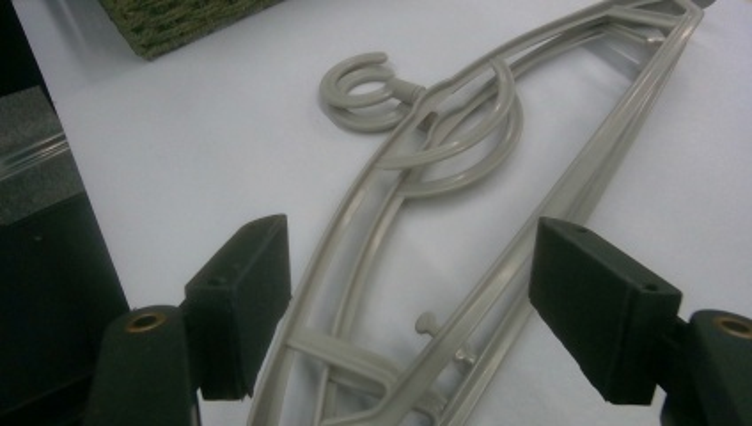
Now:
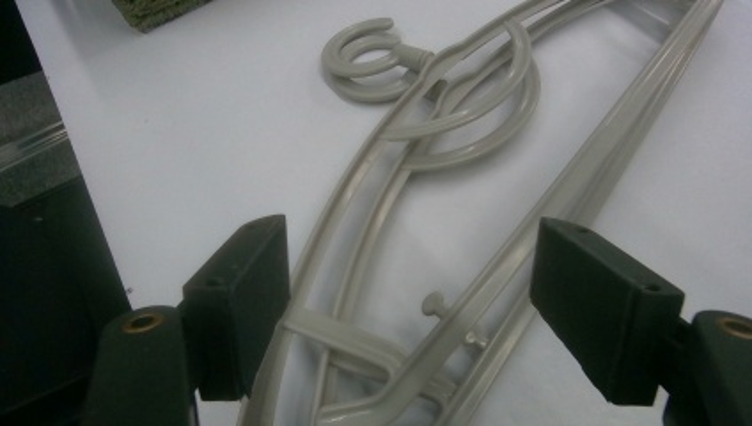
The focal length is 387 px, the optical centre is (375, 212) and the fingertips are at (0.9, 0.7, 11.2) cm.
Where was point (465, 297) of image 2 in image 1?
[457, 315]
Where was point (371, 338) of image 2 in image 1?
[368, 355]
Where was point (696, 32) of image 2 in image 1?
[663, 71]
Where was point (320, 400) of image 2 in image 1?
[320, 414]
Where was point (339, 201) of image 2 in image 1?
[338, 226]
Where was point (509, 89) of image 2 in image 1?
[496, 122]
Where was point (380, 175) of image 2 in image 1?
[376, 202]
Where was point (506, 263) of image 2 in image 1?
[494, 283]
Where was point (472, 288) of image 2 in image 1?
[464, 306]
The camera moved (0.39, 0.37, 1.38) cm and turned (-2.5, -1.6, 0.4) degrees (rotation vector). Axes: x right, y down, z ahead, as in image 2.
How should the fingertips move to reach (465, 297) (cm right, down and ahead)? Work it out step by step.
In image 1: (457, 315)
Lens distortion: small
Corrected for the turn = (457, 315) rotated by (2.5, 1.6, -0.4) degrees = (468, 297)
Shift in x = 468 − 465 = 3 px, too small to triangulate
Depth by eye ≈ 15.8 cm
Right of the camera = (x − centre x) × depth ÷ focal length = (465 − 375) × 15.8 ÷ 387 = 3.7 cm
Down from the camera = (y − centre y) × depth ÷ focal length = (297 − 212) × 15.8 ÷ 387 = 3.5 cm
From the fingertips = (right, down, depth) − fingertips = (3.7, 3.5, 15.8) − (0.9, 0.7, 11.2) = (2.8, 2.8, 4.6) cm
Between the fingers? no
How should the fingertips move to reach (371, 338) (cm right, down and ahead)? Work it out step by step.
In image 1: (368, 355)
Lens distortion: small
Corrected for the turn = (368, 355) rotated by (2.5, 1.6, -0.4) degrees = (380, 336)
Shift in x = 380 − 371 = 9 px, too small to triangulate
Depth by eye ≈ 15.0 cm
Right of the camera = (x − centre x) × depth ÷ focal length = (371 − 375) × 15.0 ÷ 387 = -0.2 cm
Down from the camera = (y − centre y) × depth ÷ focal length = (338 − 212) × 15.0 ÷ 387 = 4.9 cm
From the fingertips = (right, down, depth) − fingertips = (-0.2, 4.9, 15.0) − (0.9, 0.7, 11.2) = (-1.1, 4.2, 3.8) cm
Between the fingers? no
